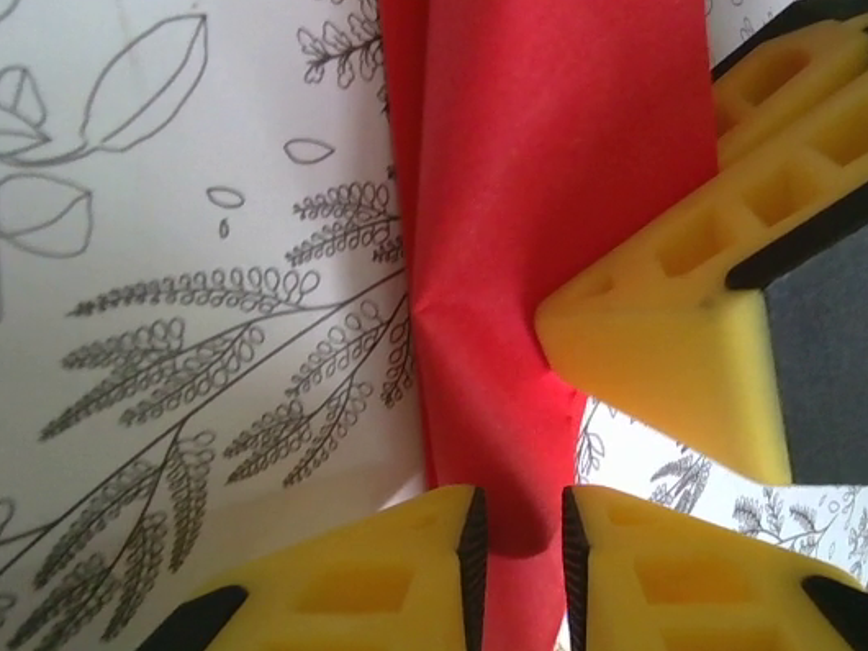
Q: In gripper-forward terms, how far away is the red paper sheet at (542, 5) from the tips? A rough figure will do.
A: ~2 cm.
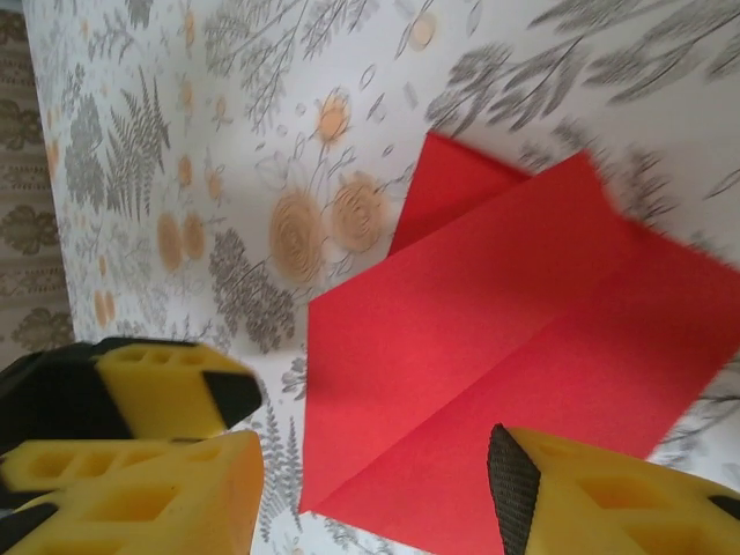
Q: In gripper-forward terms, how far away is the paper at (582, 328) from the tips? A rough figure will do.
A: ~3 cm.
